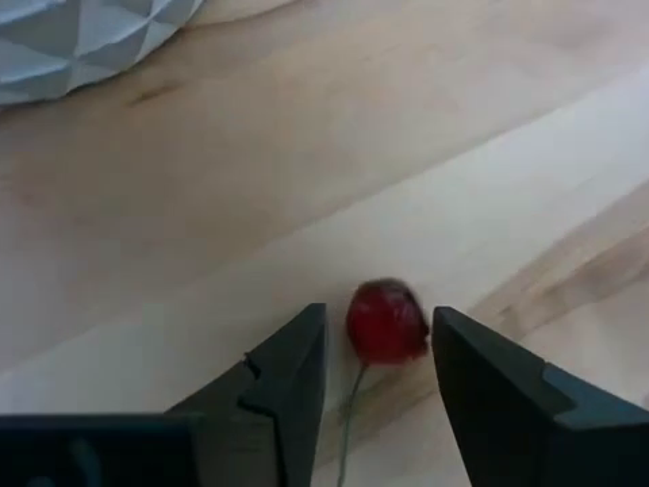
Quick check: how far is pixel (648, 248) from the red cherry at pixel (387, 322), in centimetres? 9.0 cm
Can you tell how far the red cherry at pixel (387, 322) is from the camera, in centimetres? 10.5 cm
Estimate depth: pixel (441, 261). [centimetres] 11.8 cm
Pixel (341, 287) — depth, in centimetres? 11.3 cm
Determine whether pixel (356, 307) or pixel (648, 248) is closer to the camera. pixel (356, 307)
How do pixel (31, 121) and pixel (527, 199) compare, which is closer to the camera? pixel (31, 121)
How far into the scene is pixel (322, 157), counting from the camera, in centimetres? 11.4 cm
